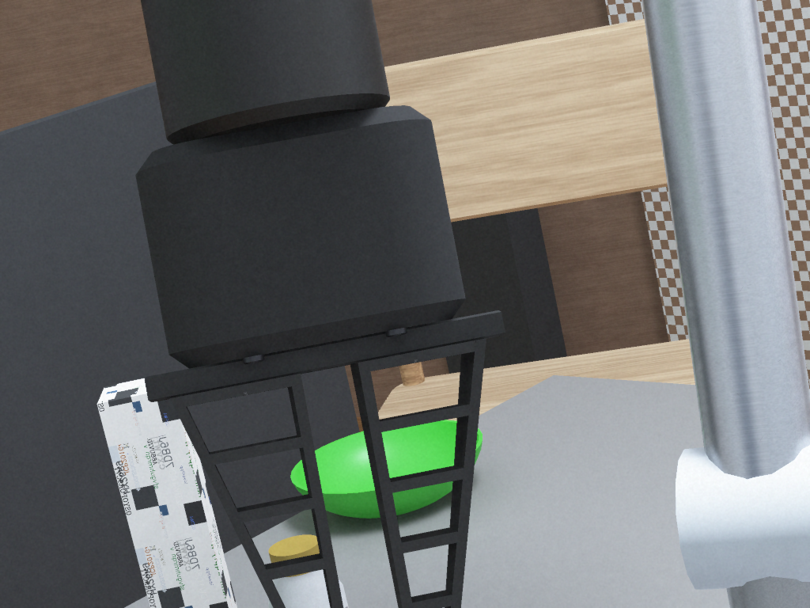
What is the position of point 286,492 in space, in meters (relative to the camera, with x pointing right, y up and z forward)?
(-0.110, -0.175, 1.886)

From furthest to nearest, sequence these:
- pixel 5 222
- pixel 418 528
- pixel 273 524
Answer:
pixel 273 524
pixel 5 222
pixel 418 528

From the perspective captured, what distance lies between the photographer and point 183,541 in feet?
4.041

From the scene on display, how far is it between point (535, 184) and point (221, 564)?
123.8 cm

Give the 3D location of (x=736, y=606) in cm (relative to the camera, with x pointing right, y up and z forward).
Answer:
(15.3, -14.0, 94.1)

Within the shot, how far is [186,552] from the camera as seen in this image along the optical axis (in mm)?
1233

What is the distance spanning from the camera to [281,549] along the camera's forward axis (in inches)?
45.83

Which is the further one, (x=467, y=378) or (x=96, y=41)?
(x=96, y=41)

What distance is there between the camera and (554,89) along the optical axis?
2.384 m

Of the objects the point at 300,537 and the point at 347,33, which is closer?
the point at 347,33

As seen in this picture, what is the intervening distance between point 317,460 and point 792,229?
6.718ft

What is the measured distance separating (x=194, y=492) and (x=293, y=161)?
772mm

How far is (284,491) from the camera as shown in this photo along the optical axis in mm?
1884

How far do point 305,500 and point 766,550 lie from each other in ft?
1.563

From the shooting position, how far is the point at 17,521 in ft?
5.506

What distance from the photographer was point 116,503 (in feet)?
5.737

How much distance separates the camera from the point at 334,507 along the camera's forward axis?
57.28 inches
